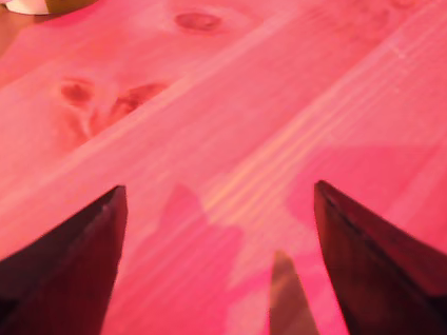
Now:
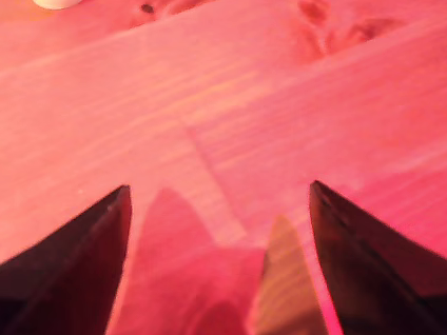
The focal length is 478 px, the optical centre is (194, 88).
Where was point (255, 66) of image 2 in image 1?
[12, 170]
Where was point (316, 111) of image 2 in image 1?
[79, 202]
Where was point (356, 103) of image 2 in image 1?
[120, 182]
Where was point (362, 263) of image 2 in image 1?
on the gripper
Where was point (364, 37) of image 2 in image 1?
[128, 109]
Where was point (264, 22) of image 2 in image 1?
[23, 118]
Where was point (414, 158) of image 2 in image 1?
[179, 226]
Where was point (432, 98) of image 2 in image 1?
[195, 156]
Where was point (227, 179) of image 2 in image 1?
out of view
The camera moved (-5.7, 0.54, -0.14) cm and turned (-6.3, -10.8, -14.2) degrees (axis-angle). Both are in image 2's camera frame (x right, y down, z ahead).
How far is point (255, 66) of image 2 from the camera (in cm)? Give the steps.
Same point in image 1: (12, 170)
Lens distortion: small
With the camera's turn undone = (12, 170) rotated by (6.3, 10.8, 14.2) degrees = (102, 81)
Disparity in x = 102 - 255 = -153 px
Pixels from centre = 102 - 194 = -92 px
Depth = (focal length × move right - pixels from centre × move ahead) / disparity = (478 × (-5.7) - (-92) × (-0.14)) / (-153) = (-2724.6 - 12.88) / (-153) = -2737.48 / (-153) = 17.9 cm
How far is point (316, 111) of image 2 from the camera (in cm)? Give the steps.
Same point in image 1: (79, 202)
Lens distortion: small
With the camera's turn undone = (79, 202) rotated by (6.3, 10.8, 14.2) degrees = (155, 126)
Disparity in x = 155 - 316 = -161 px
Pixels from centre = 155 - 194 = -39 px
Depth = (focal length × move right - pixels from centre × move ahead) / disparity = (478 × (-5.7) - (-39) × (-0.14)) / (-161) = (-2724.6 - 5.46) / (-161) = -2730.06 / (-161) = 17.0 cm
